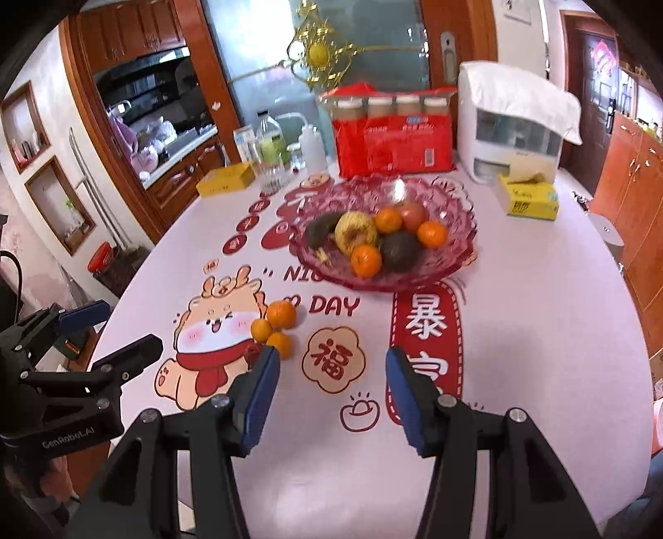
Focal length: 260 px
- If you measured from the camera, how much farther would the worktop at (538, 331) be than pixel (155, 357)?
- 0.136 m
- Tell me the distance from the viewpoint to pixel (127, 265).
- 1.171 m
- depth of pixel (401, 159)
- 0.521 m
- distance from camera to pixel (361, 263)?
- 0.334 m
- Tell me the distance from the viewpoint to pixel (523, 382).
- 0.233 m
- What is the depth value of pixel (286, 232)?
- 0.489 m
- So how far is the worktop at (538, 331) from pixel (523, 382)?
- 0.083 m
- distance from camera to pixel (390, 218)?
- 0.350 m
